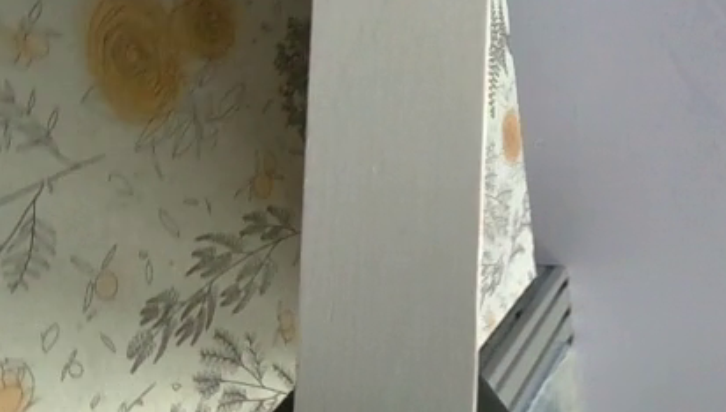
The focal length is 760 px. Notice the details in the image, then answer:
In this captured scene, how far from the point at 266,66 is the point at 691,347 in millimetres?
520

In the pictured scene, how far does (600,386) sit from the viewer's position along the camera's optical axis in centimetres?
72.6

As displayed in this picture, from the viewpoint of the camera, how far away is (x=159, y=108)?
0.27 meters

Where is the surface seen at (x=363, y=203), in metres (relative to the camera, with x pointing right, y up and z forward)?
(0.000, 0.000, 0.083)

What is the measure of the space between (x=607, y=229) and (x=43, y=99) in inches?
21.30

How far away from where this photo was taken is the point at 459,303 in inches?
3.21

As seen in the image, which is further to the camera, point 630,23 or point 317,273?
point 630,23

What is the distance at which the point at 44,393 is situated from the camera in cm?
22.7

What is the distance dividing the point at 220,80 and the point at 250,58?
0.069 feet

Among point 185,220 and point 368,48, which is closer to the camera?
point 368,48

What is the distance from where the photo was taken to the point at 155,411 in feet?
0.86

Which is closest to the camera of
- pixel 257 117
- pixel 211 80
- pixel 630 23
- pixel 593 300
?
pixel 211 80

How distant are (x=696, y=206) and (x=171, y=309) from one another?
49.9 centimetres

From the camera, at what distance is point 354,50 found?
86 mm

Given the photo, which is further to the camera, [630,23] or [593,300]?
[593,300]

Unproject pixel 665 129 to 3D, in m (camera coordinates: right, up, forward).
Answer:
(0.249, 0.063, 0.618)

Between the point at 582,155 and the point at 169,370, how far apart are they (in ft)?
1.57

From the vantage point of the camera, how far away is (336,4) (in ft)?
0.28

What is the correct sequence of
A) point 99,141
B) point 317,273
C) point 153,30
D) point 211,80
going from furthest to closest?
point 211,80
point 153,30
point 99,141
point 317,273

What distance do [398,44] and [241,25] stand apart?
0.775 ft

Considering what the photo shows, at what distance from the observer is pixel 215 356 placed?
290 millimetres

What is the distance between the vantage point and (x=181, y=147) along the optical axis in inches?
11.01

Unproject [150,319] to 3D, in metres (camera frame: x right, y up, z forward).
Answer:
(-0.073, -0.040, 0.263)
